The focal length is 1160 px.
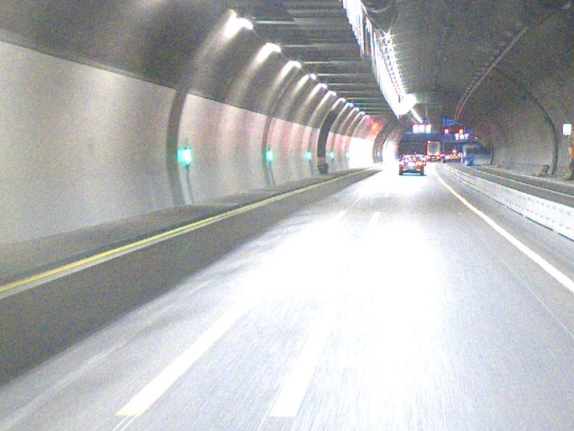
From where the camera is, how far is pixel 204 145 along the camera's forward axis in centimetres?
3666

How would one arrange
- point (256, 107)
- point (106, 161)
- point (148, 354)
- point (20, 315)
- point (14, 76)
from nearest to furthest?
point (148, 354) → point (20, 315) → point (14, 76) → point (106, 161) → point (256, 107)

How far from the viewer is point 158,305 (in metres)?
12.1

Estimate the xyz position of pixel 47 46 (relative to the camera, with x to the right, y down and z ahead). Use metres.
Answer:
(-3.95, -2.68, 19.87)

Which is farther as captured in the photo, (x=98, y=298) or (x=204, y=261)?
(x=204, y=261)

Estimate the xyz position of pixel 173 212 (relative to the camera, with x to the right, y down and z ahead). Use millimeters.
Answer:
(-2720, -78, 28996)

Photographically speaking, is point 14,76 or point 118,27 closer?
point 14,76

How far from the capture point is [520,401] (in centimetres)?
730

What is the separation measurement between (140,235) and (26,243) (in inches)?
99.7

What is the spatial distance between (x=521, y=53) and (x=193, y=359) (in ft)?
192

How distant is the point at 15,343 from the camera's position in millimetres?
9908

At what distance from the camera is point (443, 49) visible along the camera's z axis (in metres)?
72.4

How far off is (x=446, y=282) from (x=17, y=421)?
8.12 metres

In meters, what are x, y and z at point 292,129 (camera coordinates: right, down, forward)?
(0.30, -4.32, 61.72)

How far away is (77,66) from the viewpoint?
864 inches

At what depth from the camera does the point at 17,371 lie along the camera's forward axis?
8.46 meters

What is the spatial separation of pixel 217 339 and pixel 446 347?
194 centimetres

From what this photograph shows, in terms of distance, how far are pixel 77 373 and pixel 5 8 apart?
10140 millimetres

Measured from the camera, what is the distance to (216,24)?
1206 inches

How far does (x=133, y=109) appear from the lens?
1064 inches

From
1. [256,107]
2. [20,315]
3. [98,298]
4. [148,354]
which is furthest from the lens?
[256,107]

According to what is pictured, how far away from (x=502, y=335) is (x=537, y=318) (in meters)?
1.13

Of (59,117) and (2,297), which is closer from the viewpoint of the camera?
(2,297)
